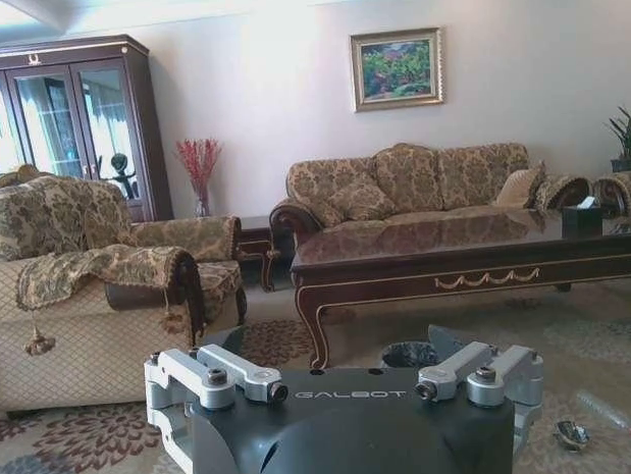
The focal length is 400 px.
Question: Could you check which is nearer to the camera, the spot at x=425, y=116 or the spot at x=551, y=392? Format: JSON
Answer: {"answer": "spot at x=551, y=392"}

Question: Guess how far the spot at x=541, y=19 is from the lens. Measure in centimetres. Format: JSON
Answer: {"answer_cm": 347}

Question: Please determine how far apart the spot at x=200, y=12 and the spot at x=541, y=19 are. Measure in centimetres. Format: JSON
Answer: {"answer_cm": 296}

Question: From where the camera is, is the spot at x=303, y=17 the more distant one compared to the spot at x=497, y=313? Format: JSON
Answer: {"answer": true}

